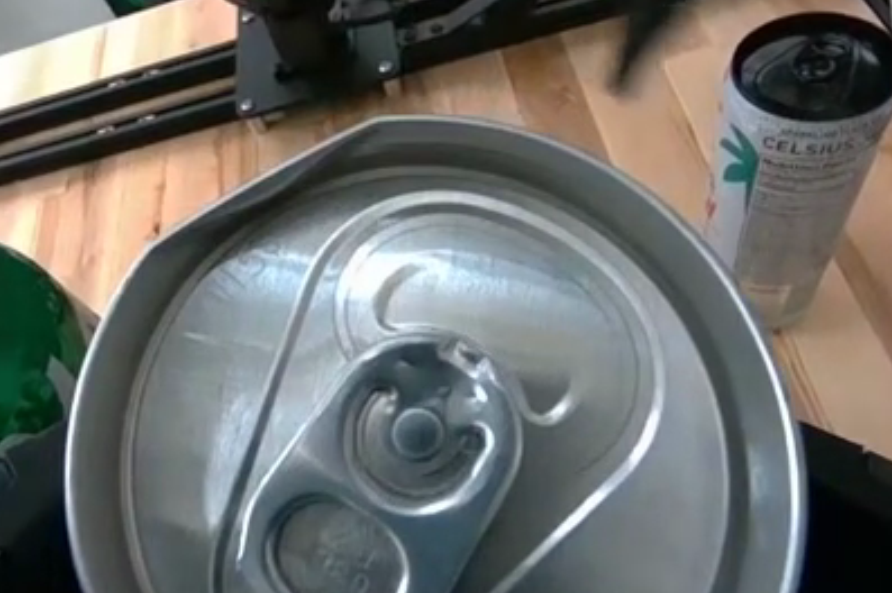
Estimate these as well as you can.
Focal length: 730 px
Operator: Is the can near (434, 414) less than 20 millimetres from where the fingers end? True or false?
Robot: False
